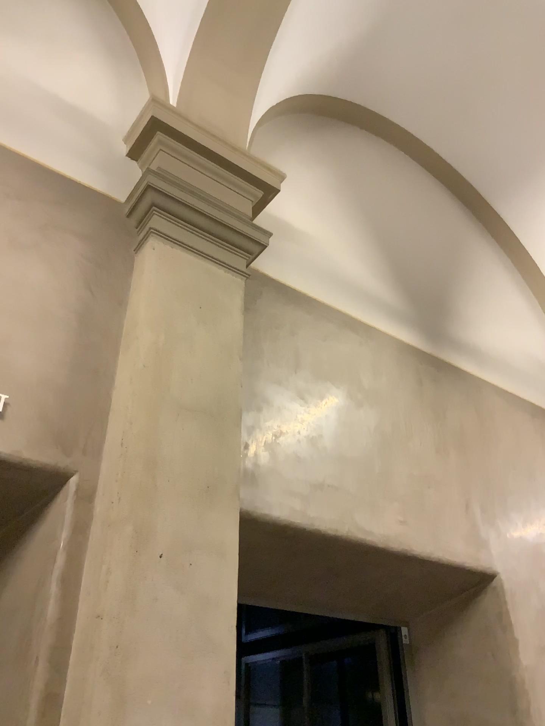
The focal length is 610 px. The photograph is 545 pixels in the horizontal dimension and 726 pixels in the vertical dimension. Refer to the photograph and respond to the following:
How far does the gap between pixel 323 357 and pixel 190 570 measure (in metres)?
1.67

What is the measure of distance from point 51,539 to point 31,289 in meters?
1.03

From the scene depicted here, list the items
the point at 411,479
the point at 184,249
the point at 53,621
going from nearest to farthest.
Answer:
the point at 53,621 < the point at 184,249 < the point at 411,479

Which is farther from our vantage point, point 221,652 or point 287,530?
point 287,530

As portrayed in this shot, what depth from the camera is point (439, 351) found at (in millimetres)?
4352

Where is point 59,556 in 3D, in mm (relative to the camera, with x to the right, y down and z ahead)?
(-739, 699, 2113)

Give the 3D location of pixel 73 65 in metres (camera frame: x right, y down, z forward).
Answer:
(-1.11, -1.64, 3.41)

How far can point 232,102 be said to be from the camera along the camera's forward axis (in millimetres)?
3742

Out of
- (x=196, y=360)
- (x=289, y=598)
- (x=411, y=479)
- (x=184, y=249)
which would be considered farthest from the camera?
(x=411, y=479)

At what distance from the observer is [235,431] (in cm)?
265

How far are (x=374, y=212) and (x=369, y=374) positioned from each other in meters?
1.65

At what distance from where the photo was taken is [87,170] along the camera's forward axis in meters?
3.09

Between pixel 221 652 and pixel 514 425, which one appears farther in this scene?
pixel 514 425

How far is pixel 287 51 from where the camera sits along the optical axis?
159 inches

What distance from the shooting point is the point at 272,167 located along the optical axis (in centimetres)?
395

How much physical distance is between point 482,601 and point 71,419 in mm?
2604

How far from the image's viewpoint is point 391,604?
356 centimetres

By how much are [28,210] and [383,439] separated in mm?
2236

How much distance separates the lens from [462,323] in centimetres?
474

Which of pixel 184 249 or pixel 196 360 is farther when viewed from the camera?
pixel 184 249

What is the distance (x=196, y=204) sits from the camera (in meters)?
3.08

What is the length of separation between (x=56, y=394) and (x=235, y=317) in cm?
97

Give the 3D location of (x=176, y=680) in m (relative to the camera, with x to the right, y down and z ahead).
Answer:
(-0.31, 1.06, 1.97)
